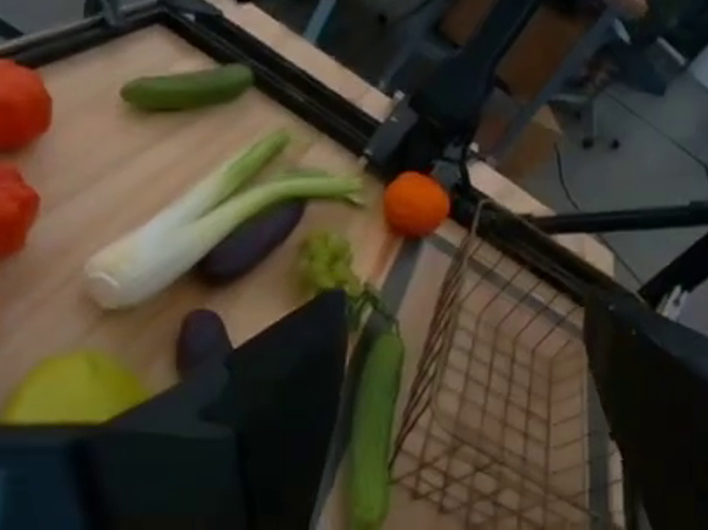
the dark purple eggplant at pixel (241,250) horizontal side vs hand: left
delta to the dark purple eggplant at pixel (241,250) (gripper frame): 17.0 cm left, 13.7 cm down, 35.9 cm forward
